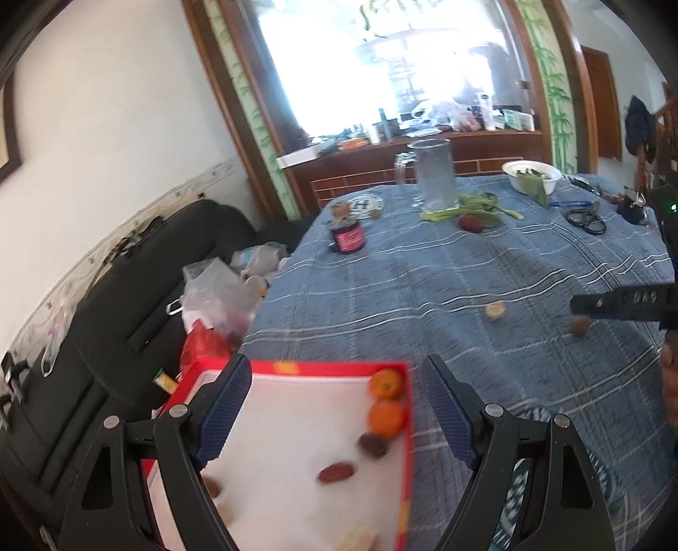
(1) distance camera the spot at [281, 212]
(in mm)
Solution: Roughly 1539 mm from the viewpoint.
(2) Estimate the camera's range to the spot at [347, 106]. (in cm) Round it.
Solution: Close to 107 cm.
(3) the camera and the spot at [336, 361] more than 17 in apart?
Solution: no
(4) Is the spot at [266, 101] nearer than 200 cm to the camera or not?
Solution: yes
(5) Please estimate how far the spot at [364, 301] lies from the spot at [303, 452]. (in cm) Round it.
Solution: Roughly 21 cm.
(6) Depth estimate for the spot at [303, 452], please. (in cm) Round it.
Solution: Approximately 20 cm.
